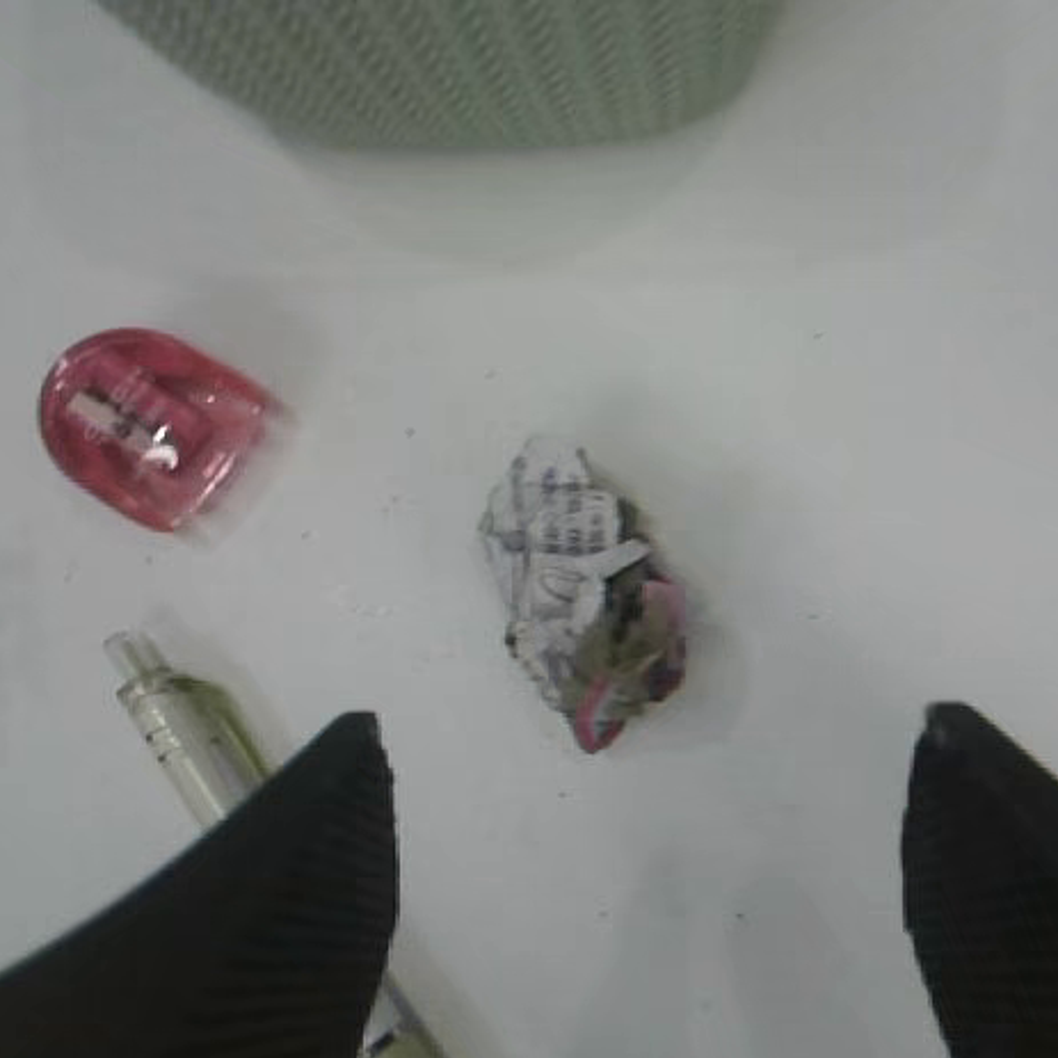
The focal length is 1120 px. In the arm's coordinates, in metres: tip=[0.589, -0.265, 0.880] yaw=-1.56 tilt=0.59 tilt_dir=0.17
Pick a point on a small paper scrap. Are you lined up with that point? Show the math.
Small paper scrap: pixel (595, 629)
Going straight down, the gripper lands at: (689, 711)
Error right in the image: about -0.015 m
Error up in the image: about 0.015 m
Image right, in the arm's axes = (cos(yaw), sin(yaw)) = (cos(-1.56), sin(-1.56)) = (0.011, -1.000)
Image up, in the arm's axes = (-sin(yaw), cos(yaw)) = (1.000, 0.011)
Move = error right * image right + error up * image up = -0.015 * (0.011, -1.000) + 0.015 * (1.000, 0.011) = (0.015, 0.015) m
Goal = tip + move = (0.589, -0.265) + (0.015, 0.015) = (0.604, -0.250) m
Length of the move = sqrt(0.015^2 + 0.015^2) = 0.021 m
Lined up (within 0.02 m)? 0.021 >= 0.02, so no
